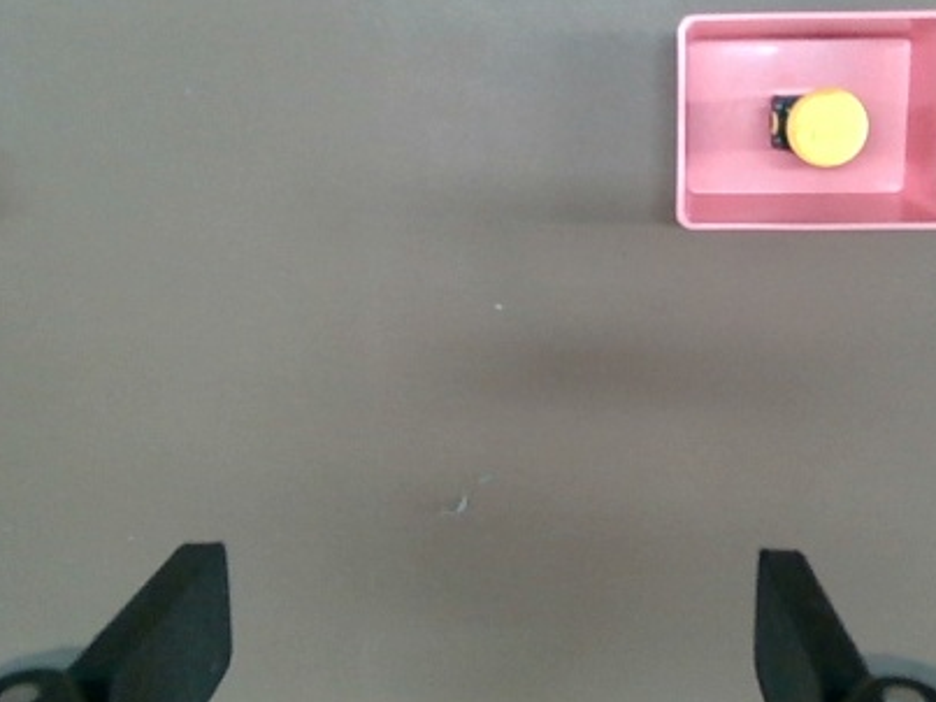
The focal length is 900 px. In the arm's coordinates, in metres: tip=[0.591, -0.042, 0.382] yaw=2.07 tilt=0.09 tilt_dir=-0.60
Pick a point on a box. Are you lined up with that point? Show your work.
Box: pixel (709, 126)
Spot straight below the gripper: (589, 242)
Error right in the picture ≈ 0.071 m
Error up in the picture ≈ 0.068 m
Picture right, in the arm's axes = (cos(yaw), sin(yaw)) = (cos(2.07), sin(2.07)) = (-0.479, 0.878)
Picture up, in the arm's axes = (-sin(yaw), cos(yaw)) = (-0.878, -0.479)
Move = error right × picture right + error up × picture up = 0.071 × (-0.479, 0.878) + 0.068 × (-0.878, -0.479) = (-0.094, 0.030) m
Goal = tip + move = (0.591, -0.042) + (-0.094, 0.030) = (0.497, -0.012) m
Length of the move = √((-0.094)² + 0.030²) = 0.099 m
Lined up (within 0.02 m)? 0.099 ≥ 0.02, so no
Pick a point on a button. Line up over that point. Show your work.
Button: pixel (825, 126)
Spot straight below the gripper: (589, 242)
Error right in the picture ≈ 0.120 m
Error up in the picture ≈ 0.070 m
Picture right, in the arm's axes = (cos(yaw), sin(yaw)) = (cos(2.07), sin(2.07)) = (-0.479, 0.878)
Picture up, in the arm's axes = (-sin(yaw), cos(yaw)) = (-0.878, -0.479)
Move = error right × picture right + error up × picture up = 0.120 × (-0.479, 0.878) + 0.070 × (-0.878, -0.479) = (-0.119, 0.072) m
Goal = tip + move = (0.591, -0.042) + (-0.119, 0.072) = (0.472, 0.030) m
Length of the move = √((-0.119)² + 0.072²) = 0.139 m
Already lined up (within 0.02 m)? 0.139 ≥ 0.02, so no
